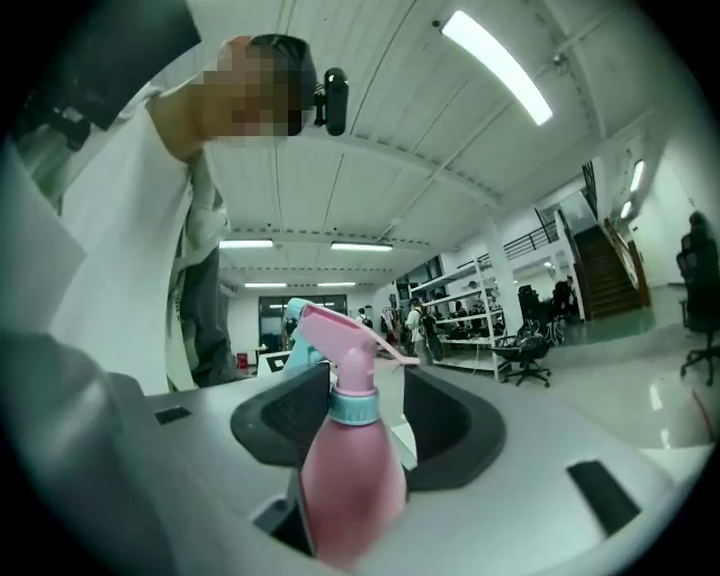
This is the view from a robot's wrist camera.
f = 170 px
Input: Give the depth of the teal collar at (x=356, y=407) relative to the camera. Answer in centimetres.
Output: 8 cm.
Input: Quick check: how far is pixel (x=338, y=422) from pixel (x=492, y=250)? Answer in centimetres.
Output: 342 cm.
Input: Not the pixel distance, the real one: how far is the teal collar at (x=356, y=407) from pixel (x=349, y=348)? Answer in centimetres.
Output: 4 cm.
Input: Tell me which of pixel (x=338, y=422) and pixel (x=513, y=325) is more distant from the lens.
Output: Pixel (x=513, y=325).
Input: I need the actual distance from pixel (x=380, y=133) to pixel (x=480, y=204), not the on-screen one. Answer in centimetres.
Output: 212 cm.
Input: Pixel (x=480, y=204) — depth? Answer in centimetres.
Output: 244 cm.
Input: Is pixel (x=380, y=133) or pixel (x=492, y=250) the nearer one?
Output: Pixel (x=380, y=133).
